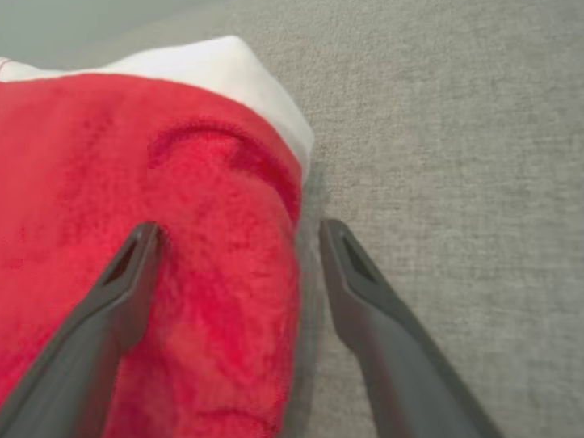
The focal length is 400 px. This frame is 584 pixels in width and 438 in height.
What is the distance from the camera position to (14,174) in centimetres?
11.0

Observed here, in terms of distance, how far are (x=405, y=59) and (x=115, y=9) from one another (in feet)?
2.078

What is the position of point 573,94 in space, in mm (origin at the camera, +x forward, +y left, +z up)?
(125, -80, 36)

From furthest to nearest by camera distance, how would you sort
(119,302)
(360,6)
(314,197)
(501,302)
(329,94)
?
1. (360,6)
2. (329,94)
3. (314,197)
4. (501,302)
5. (119,302)

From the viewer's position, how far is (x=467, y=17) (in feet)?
0.530

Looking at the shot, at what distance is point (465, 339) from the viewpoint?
0.096 meters

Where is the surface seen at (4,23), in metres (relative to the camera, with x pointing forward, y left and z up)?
(0.670, 0.551, 0.380)

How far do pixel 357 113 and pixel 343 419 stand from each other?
0.098 meters

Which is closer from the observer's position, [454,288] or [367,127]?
[454,288]

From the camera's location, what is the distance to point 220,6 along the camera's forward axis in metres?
0.257

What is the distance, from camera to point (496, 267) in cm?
10.3

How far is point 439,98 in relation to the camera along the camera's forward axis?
139 mm

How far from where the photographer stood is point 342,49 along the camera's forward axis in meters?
0.173

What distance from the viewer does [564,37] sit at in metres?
0.140

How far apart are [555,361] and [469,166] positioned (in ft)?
0.175

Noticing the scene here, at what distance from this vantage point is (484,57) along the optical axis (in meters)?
0.144

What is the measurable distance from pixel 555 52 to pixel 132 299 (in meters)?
0.147

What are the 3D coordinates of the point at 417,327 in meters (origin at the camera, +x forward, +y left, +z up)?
(0.079, -0.023, -0.020)

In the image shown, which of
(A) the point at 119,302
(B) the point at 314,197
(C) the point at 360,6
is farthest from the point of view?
(C) the point at 360,6

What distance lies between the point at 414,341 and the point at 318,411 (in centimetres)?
3.4

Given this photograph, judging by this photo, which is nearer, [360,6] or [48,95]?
[48,95]
